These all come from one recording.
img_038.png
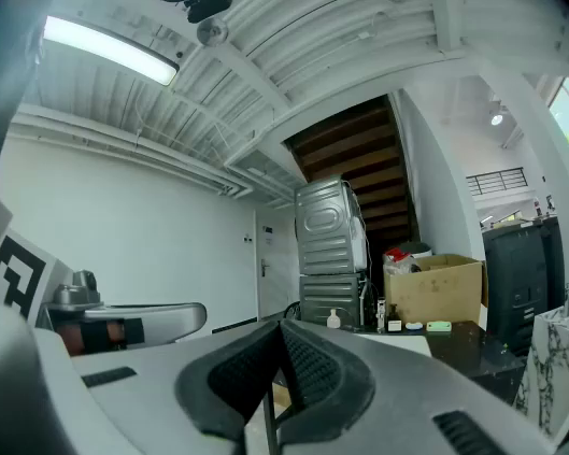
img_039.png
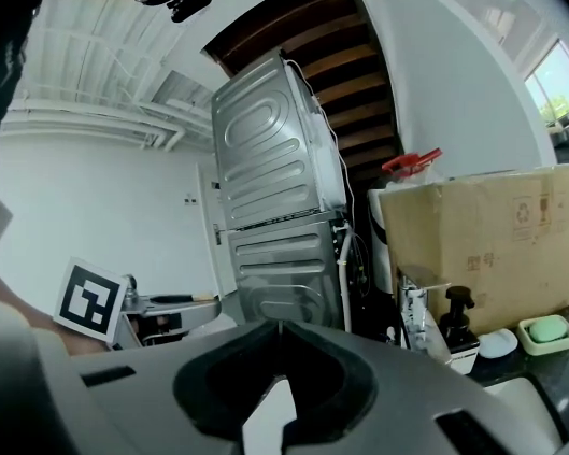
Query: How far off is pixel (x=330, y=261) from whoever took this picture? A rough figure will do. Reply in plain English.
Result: It's roughly 0.6 metres from the lens.
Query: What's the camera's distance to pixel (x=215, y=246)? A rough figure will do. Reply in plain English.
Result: About 2.3 metres.
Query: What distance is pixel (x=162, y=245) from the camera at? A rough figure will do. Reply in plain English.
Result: It's roughly 1.7 metres from the lens.
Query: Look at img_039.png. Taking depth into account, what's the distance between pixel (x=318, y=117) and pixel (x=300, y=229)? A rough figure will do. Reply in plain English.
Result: It's about 0.5 metres.
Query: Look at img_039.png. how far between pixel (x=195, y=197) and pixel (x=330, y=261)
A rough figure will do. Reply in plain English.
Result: Straight line: 2.2 metres.
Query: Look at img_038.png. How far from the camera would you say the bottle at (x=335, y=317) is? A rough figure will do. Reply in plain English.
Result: Depth: 0.8 metres.
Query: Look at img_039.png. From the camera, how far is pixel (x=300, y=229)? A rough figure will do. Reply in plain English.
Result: It's roughly 0.6 metres from the lens.
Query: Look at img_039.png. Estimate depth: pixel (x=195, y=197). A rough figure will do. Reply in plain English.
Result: Estimated at 2.2 metres.
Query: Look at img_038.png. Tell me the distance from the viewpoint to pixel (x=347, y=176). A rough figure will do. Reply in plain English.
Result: 2.1 metres.
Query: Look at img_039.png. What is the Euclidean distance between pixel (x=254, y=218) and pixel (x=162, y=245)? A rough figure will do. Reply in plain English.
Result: Estimated: 1.7 metres.
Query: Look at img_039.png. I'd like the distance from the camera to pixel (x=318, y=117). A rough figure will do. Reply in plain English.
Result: The camera is 0.7 metres from pixel (x=318, y=117).
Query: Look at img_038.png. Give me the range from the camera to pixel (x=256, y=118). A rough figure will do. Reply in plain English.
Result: Its depth is about 1.7 metres.
